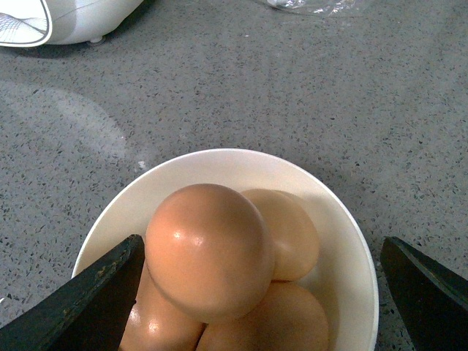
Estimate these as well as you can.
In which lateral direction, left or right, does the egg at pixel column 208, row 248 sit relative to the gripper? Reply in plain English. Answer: To bring the tool in line with the egg at pixel column 208, row 248, nudge it left.
